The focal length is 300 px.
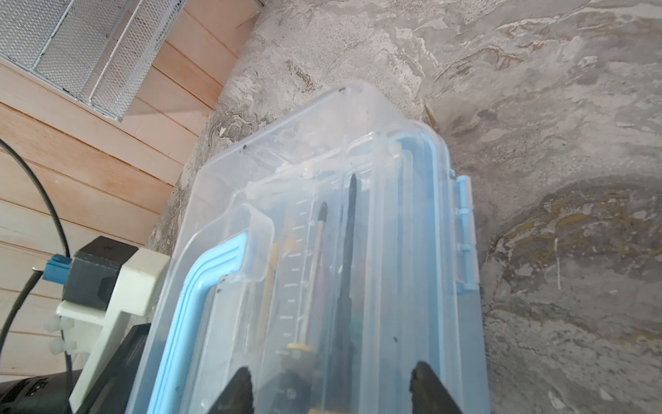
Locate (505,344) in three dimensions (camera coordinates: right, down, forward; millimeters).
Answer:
(94, 69, 164)

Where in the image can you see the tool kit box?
(442, 320)

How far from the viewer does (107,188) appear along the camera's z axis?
1.969 ft

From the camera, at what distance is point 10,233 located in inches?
20.44

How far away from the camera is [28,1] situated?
1.350ft

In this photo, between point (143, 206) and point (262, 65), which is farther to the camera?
point (143, 206)

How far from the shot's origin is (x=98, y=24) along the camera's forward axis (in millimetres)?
468

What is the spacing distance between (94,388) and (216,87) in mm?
644

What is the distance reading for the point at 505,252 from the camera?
0.18 m

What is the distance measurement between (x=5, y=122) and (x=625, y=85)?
0.77 metres

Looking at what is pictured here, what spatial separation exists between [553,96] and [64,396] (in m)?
0.36

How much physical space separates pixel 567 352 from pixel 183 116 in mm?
725

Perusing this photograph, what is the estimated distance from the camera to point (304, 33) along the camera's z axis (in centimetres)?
47.3

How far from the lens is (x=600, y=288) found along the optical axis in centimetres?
15.0

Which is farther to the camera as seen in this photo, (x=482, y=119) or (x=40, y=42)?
(x=40, y=42)

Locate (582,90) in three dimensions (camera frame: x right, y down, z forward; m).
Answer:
(0.153, -0.066, 0.189)

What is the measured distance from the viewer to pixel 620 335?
0.14m

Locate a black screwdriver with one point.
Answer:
(347, 245)

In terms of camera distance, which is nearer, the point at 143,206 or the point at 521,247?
the point at 521,247
